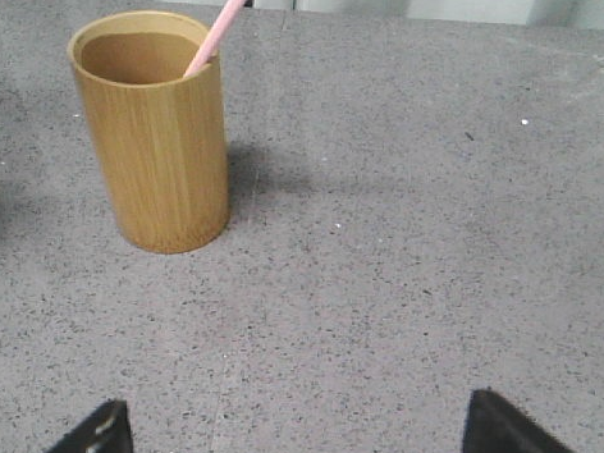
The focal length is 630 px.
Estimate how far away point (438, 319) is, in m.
0.394
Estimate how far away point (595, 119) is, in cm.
53.7
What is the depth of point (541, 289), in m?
0.412
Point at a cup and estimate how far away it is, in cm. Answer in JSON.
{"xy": [154, 119], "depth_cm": 33.7}
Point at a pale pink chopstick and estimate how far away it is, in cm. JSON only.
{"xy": [202, 54], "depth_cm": 33.2}
